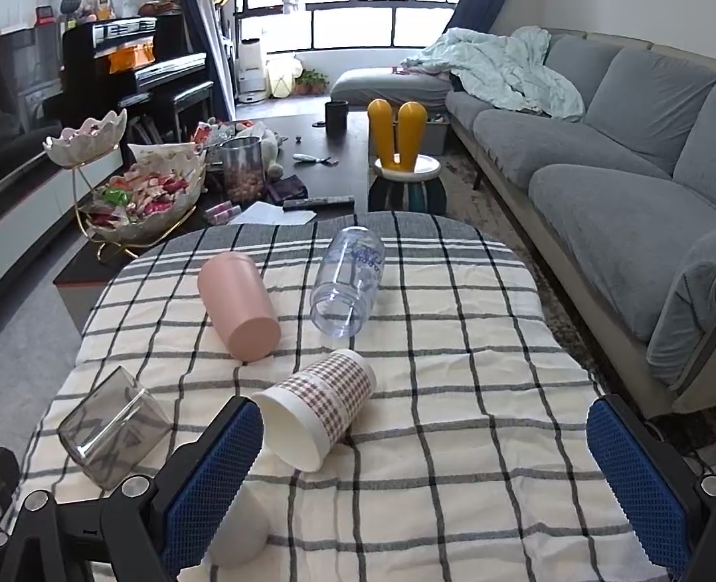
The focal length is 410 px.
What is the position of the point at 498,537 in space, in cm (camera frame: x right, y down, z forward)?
(9.2, 17.6, 24.0)

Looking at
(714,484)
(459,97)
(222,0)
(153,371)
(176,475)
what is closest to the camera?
(714,484)

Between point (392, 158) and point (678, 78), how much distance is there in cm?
120.1

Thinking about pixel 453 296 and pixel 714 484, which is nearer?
pixel 714 484

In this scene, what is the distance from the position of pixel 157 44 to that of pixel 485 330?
137.00 inches

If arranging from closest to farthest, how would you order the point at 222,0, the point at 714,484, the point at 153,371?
the point at 714,484
the point at 153,371
the point at 222,0

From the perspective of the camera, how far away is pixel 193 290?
0.496 meters

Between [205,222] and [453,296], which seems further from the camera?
[205,222]

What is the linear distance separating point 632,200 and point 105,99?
2587mm

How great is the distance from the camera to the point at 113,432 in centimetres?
28.0

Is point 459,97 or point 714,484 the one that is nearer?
point 714,484

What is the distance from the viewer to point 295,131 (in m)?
1.421

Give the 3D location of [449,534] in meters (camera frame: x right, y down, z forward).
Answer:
(0.058, 0.172, 0.247)

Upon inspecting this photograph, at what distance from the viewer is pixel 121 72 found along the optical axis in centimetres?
185.5

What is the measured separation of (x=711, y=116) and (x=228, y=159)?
58.69 inches

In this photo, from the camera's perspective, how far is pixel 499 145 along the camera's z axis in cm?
134.3

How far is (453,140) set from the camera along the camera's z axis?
7.743 feet

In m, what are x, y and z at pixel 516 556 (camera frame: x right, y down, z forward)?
(0.102, 0.186, 0.225)

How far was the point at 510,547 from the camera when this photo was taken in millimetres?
231

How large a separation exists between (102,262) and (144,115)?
6.348 ft

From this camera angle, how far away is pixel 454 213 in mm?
1676

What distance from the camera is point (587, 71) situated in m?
1.666

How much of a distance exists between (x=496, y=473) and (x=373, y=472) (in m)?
0.096
